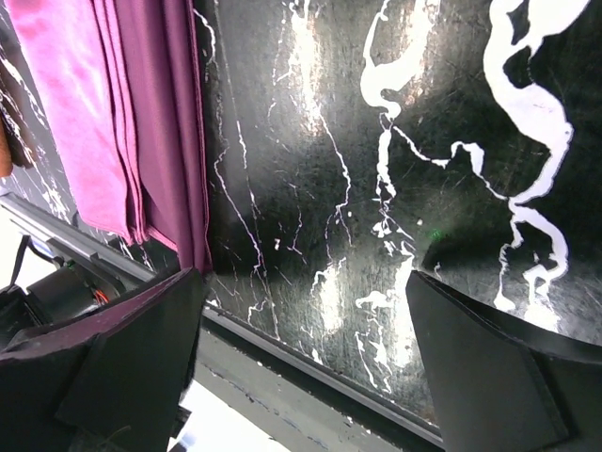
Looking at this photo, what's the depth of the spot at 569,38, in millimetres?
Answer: 89 mm
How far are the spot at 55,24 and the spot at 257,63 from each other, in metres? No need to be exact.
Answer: 0.15 m
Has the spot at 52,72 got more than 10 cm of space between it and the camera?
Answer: Yes
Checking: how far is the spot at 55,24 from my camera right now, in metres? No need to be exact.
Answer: 0.21 m
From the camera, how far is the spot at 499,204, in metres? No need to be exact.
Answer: 0.12 m
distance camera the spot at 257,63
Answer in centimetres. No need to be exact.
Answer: 15 cm
